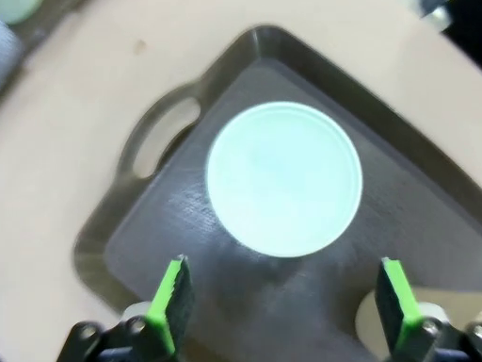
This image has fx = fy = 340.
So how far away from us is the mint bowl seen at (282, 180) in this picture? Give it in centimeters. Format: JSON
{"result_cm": 25}
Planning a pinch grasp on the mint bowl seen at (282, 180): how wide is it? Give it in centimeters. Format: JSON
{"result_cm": 11}
